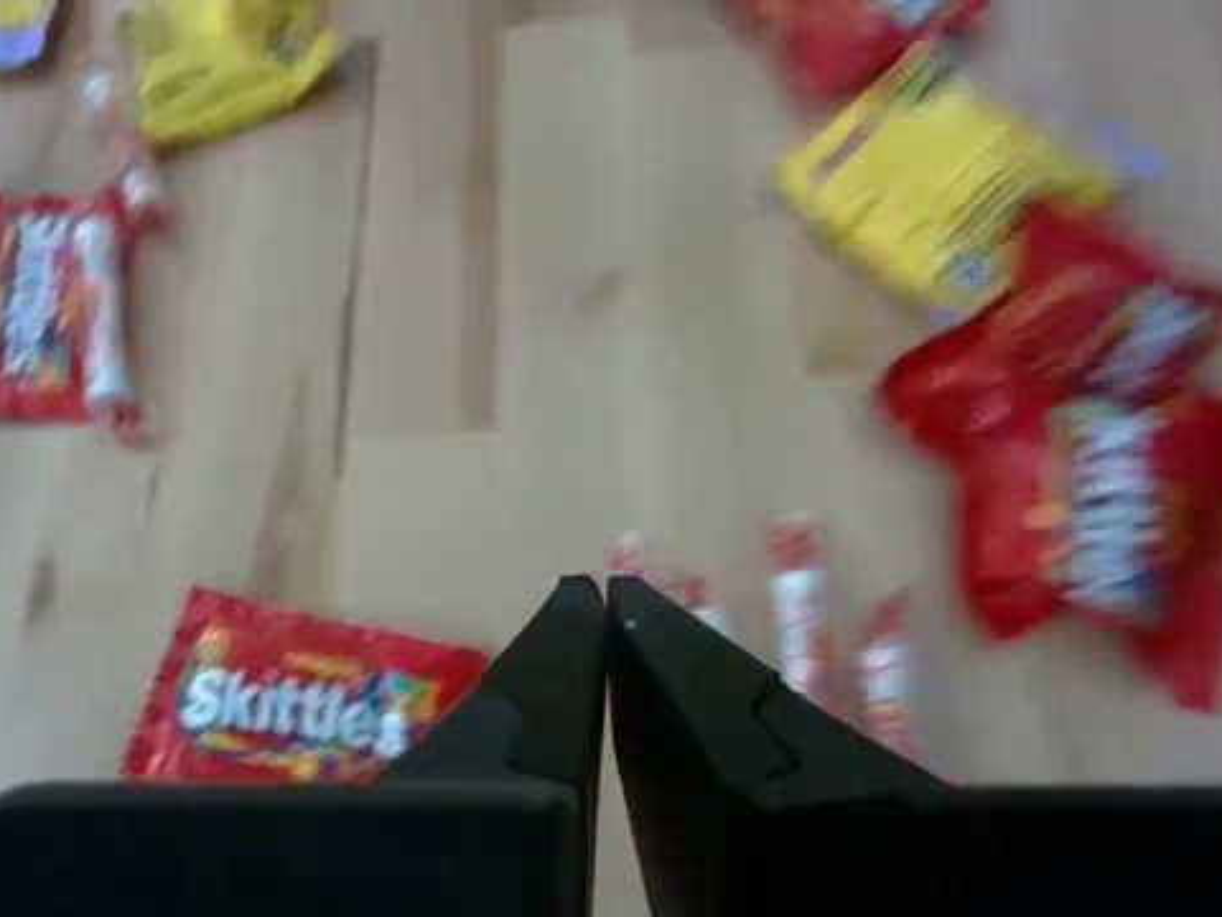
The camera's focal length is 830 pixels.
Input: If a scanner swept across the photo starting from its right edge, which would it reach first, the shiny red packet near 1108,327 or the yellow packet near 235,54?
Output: the shiny red packet
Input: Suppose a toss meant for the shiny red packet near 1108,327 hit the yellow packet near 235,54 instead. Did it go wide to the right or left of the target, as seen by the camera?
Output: left
